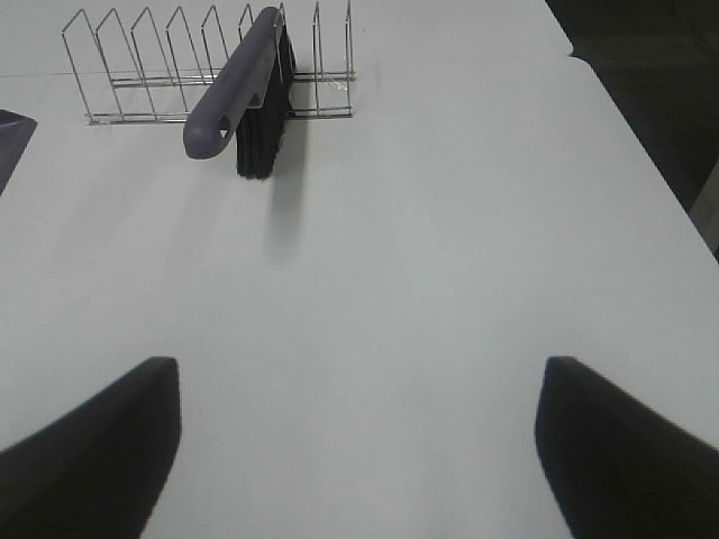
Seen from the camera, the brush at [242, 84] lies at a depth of 440 mm.
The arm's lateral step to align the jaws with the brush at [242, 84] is 84 mm left.
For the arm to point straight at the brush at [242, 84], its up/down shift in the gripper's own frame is 36 mm up.
